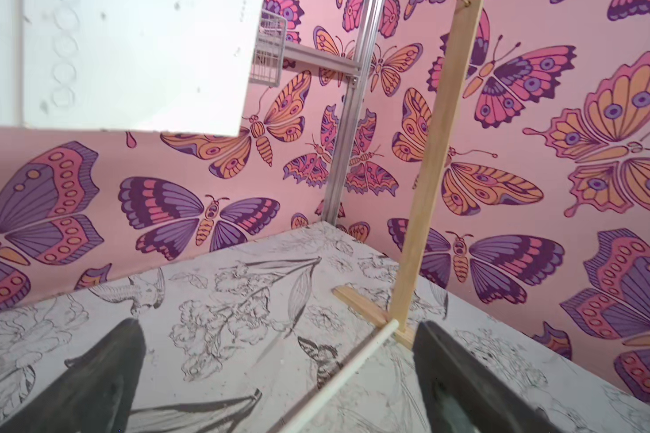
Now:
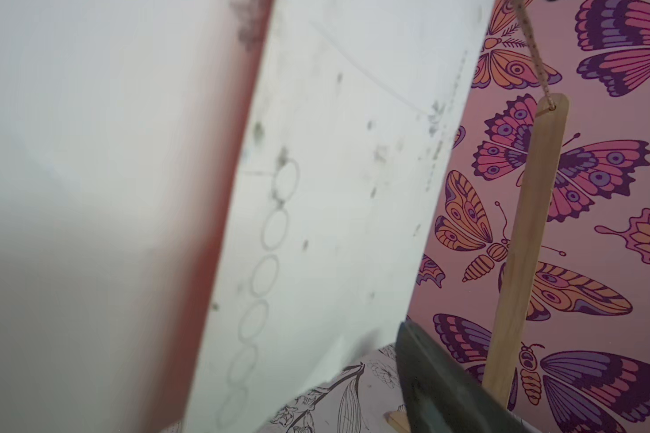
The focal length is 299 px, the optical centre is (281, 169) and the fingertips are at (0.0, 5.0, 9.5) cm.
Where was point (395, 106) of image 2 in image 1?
out of view
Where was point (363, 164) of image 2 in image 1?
out of view
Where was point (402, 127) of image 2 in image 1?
out of view
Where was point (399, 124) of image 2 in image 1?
out of view
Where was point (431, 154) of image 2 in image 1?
out of view
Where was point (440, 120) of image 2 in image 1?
out of view
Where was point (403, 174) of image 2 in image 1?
[209, 0]
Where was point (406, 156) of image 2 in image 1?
out of view
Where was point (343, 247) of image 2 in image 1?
[149, 36]
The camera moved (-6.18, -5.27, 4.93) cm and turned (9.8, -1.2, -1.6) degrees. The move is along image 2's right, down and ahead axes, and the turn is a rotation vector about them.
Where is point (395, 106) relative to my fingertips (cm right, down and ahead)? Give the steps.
Match in image 1: out of view, so can't triangulate
Estimated depth: about 8.1 cm
Right of the camera = (x - centre x) * depth / focal length = (395 - 281) * 8.1 / 299 = 3.1 cm
Down from the camera = (y - centre y) * depth / focal length = (106 - 169) * 8.1 / 299 = -1.7 cm
Offset = (right, down, depth) - fingertips = (3.1, -1.7, 8.1) - (0.0, 5.0, 9.5) = (3.1, -6.7, -1.4) cm
Between the fingers? no
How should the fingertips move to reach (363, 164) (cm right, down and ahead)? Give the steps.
Match in image 1: out of view, so can't triangulate
Estimated depth: about 7.7 cm
Right of the camera = (x - centre x) * depth / focal length = (363 - 281) * 7.7 / 299 = 2.1 cm
Down from the camera = (y - centre y) * depth / focal length = (164 - 169) * 7.7 / 299 = -0.1 cm
Offset = (right, down, depth) - fingertips = (2.1, -0.1, 7.7) - (0.0, 5.0, 9.5) = (2.1, -5.1, -1.8) cm
Between the fingers? no
